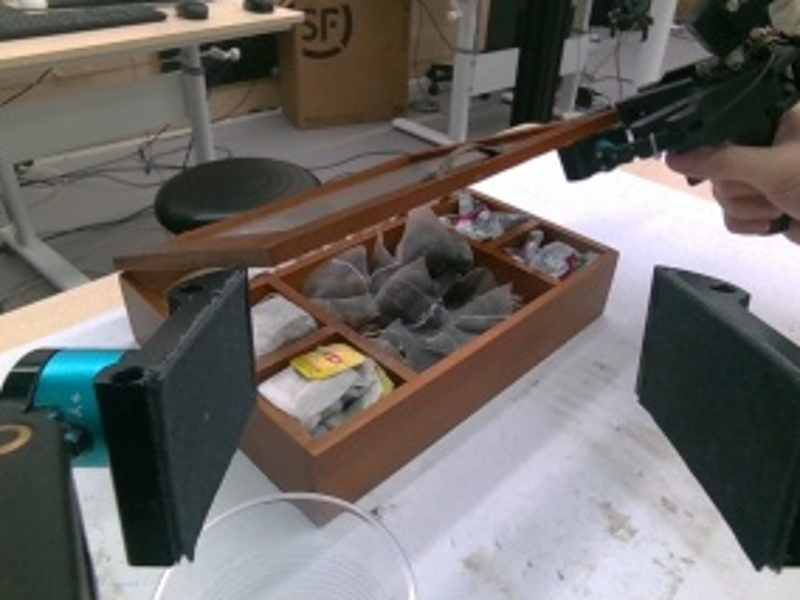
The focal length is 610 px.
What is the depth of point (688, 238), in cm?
54.2
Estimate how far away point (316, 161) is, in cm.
246.5
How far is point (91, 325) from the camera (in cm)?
40.8
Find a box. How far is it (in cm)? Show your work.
Pixel: (342, 54)
Endpoints: (280, 45), (407, 45)
Apparent span = 407 - 280 = 127 px
Actual span: about 56.9 cm
Distance from the camera = focal length * actual span / apparent span = 610 * 56.9 / 127 = 273.3 cm
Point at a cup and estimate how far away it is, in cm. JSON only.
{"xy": [297, 573], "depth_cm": 20.6}
